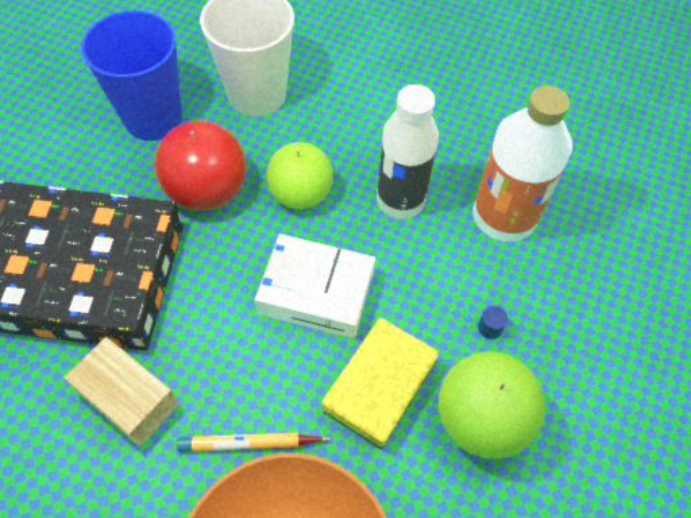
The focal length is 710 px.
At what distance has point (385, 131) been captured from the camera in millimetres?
602

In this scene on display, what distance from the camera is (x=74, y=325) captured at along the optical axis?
0.579m

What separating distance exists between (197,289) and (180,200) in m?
0.082

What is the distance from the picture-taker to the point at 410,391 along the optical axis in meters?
0.569

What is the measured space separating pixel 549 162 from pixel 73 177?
17.80 inches

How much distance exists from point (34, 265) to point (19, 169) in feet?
0.494

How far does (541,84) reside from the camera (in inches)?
30.35

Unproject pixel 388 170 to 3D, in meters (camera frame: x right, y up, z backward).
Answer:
(0.038, 0.079, -0.627)

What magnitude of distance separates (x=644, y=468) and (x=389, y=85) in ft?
1.481

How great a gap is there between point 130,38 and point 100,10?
0.165m

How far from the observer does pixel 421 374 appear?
1.893ft

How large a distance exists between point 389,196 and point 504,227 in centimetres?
11.0

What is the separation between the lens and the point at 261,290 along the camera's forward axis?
1.991 ft

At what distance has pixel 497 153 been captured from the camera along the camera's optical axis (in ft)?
1.934

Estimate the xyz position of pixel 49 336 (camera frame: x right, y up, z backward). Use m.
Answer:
(-0.253, -0.066, -0.609)

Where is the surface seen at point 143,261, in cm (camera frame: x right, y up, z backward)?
(-17.2, -0.2, -60.4)

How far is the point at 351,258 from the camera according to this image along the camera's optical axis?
0.624 metres

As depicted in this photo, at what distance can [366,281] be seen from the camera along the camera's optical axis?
0.613 metres
